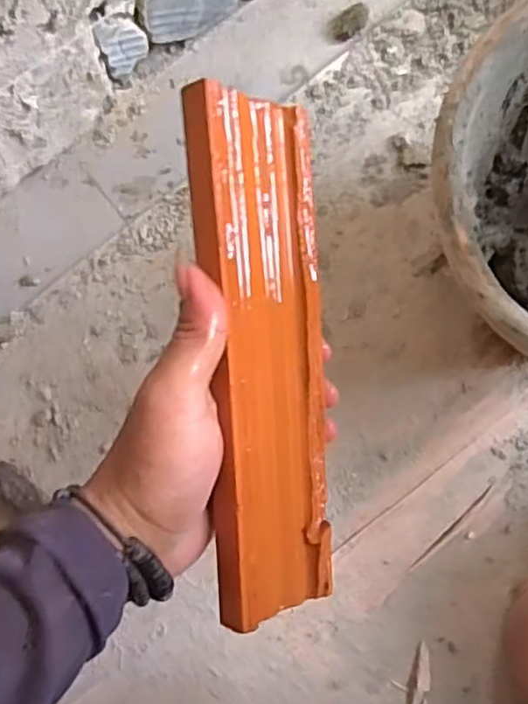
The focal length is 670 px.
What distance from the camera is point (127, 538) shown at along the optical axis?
0.248m

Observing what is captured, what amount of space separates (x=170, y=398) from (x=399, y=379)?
0.967 ft

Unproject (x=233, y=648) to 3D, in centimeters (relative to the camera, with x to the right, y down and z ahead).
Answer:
(-2.2, 22.1, 47.9)

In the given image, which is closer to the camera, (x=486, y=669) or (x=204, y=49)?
(x=486, y=669)

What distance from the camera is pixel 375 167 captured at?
1.775 feet

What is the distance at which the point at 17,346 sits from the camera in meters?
0.520

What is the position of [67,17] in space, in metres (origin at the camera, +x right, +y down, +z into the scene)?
(-0.123, -0.210, 0.456)

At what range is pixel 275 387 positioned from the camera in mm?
302

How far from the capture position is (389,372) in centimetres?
51.0

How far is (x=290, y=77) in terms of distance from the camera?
22.44 inches

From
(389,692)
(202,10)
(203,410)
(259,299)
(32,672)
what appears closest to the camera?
(32,672)

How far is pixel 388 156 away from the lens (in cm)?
54.1

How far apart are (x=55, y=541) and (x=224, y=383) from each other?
9.0cm

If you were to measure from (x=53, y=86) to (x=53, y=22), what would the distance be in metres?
0.052

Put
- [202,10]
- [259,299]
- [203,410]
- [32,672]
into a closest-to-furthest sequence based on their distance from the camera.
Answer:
[32,672], [203,410], [259,299], [202,10]

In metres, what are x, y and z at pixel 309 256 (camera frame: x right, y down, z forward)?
(0.022, -0.043, 0.310)

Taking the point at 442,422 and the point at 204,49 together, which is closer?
the point at 442,422

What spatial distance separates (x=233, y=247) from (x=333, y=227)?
26.9cm

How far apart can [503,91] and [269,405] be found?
0.825 feet

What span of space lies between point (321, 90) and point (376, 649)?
17.14 inches

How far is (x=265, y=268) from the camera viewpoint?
11.79 inches

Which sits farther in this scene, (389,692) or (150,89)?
(150,89)

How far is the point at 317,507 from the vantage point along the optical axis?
0.317 metres
